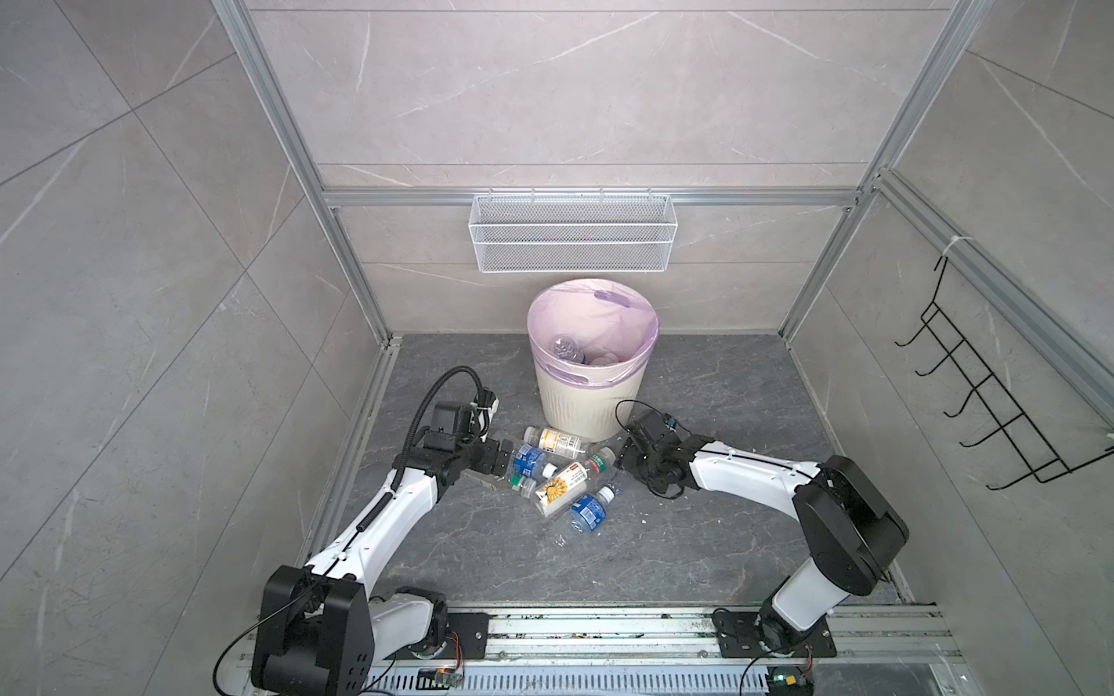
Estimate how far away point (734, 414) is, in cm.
106.0
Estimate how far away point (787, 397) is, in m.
1.096
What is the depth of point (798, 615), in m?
0.616
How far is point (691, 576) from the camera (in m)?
0.820
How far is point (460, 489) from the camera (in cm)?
93.5
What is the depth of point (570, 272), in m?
1.096
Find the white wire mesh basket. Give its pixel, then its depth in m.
(614, 238), 0.898 m
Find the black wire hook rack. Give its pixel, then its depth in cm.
(937, 320), 77.3 cm
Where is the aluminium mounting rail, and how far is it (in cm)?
(898, 637), 76.6 cm
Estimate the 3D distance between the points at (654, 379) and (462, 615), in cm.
69.8
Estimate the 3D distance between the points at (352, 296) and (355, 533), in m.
0.805
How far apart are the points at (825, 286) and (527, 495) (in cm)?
92.8
